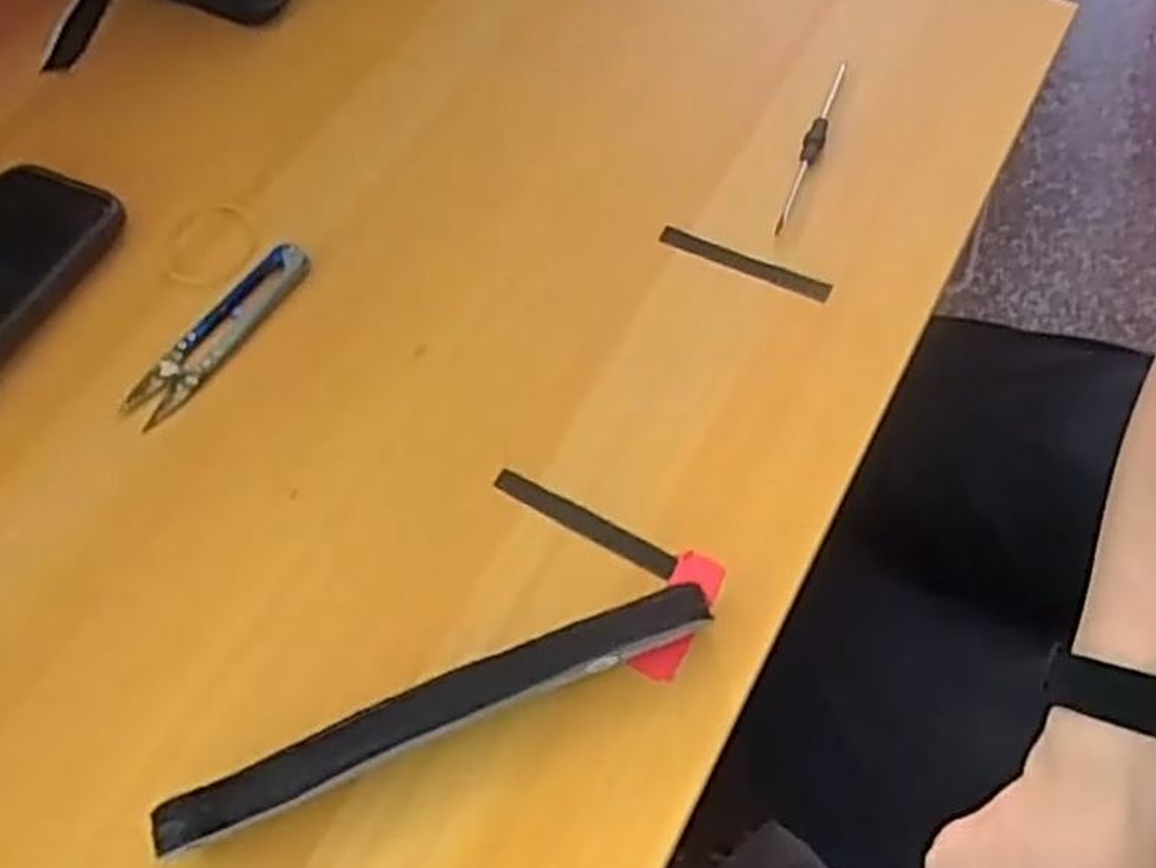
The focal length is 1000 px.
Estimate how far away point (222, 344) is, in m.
0.446
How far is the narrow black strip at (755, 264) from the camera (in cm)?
46.1
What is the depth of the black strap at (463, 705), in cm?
36.2
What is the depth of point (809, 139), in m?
0.481
